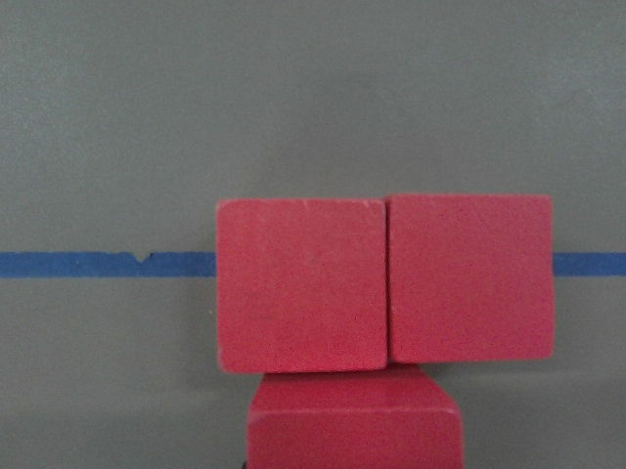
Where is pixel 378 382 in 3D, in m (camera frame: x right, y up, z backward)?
(0.020, -0.044, -0.137)

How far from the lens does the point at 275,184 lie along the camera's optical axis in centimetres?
18.3

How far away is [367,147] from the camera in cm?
18.6

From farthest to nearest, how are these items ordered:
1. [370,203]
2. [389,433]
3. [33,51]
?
[33,51], [370,203], [389,433]

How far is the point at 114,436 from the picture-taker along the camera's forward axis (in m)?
0.177

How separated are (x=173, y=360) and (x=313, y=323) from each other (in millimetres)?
74

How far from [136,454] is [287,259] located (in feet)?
0.358

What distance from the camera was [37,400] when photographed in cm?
17.5

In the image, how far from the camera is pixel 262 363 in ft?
0.435

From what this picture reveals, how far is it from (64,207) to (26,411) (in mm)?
80

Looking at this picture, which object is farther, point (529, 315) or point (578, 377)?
point (578, 377)

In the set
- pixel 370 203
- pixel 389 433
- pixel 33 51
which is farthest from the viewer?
pixel 33 51

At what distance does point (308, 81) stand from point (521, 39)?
9.3 centimetres

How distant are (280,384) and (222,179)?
86 millimetres

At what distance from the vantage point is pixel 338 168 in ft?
0.608

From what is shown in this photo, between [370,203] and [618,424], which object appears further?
[618,424]

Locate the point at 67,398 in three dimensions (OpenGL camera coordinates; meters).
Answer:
(-0.095, -0.063, -0.176)

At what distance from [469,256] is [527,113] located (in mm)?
90

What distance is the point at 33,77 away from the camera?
6.91 inches

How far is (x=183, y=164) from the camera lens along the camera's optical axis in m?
0.180

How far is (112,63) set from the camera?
17.8 cm

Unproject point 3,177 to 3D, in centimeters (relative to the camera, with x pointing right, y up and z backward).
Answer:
(-11.9, 2.3, -17.4)

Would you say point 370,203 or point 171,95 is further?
point 171,95
